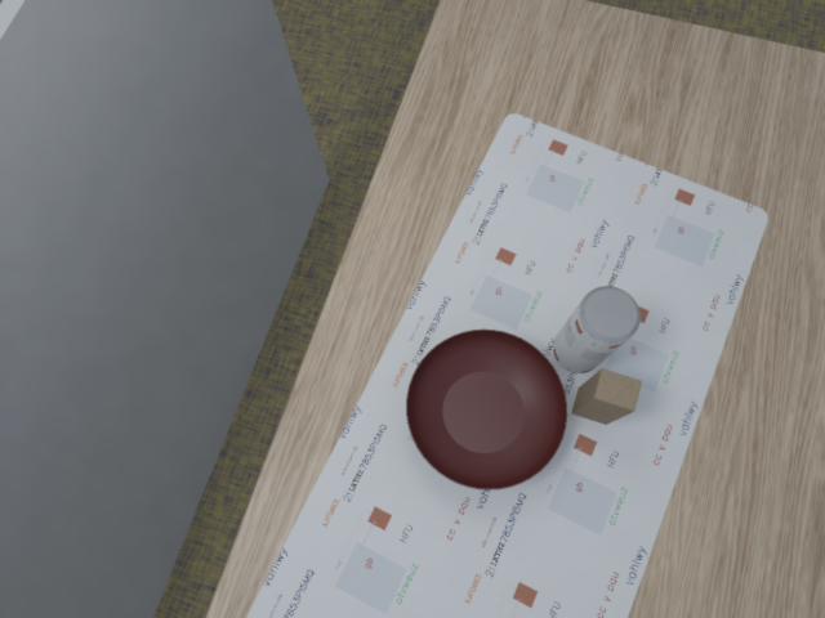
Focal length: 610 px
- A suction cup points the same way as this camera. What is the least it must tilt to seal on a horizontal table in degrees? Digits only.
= 18
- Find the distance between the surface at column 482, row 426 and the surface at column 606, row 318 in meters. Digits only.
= 0.180
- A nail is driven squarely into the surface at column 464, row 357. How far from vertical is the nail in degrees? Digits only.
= 29
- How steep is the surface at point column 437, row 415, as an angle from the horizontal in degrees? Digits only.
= 21
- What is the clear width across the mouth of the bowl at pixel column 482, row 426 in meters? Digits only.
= 0.157
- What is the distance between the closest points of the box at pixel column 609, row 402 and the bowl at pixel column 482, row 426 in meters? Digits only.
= 0.012
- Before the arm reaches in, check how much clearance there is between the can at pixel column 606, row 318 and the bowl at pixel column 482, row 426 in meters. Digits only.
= 0.016
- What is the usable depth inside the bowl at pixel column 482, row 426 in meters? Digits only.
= 0.035
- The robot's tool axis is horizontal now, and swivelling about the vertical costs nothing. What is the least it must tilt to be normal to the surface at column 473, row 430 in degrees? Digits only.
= 90
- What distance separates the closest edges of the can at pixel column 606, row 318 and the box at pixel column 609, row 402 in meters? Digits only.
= 0.014
